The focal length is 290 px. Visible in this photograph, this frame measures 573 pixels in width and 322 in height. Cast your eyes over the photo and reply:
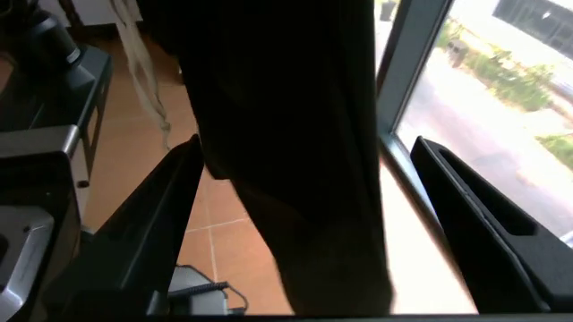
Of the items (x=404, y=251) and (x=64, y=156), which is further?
(x=404, y=251)

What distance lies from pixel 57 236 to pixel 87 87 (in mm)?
234

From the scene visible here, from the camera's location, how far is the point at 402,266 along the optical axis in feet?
3.67

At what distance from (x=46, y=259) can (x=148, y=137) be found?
132.0cm

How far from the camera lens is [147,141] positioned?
1.50 meters

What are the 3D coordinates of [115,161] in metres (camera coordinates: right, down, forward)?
(-0.829, -0.003, 1.416)

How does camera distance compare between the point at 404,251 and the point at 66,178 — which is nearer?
the point at 66,178

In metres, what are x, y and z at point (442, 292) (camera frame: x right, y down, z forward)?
(0.590, 0.486, 1.053)

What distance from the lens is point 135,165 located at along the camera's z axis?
1.41 metres

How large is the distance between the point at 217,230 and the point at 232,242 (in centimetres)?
9.1

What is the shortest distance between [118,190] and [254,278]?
2.465ft

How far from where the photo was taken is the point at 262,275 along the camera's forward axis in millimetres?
1109

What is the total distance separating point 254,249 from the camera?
118.5 cm

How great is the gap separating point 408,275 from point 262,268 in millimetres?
563

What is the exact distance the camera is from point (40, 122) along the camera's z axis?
39.0cm

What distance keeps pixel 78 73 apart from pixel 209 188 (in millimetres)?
968

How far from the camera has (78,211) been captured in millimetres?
378

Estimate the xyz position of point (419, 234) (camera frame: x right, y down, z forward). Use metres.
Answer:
(0.575, 0.309, 1.210)

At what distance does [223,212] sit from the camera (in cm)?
129.7

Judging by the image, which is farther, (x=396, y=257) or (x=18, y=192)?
(x=396, y=257)

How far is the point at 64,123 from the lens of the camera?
1.279 feet
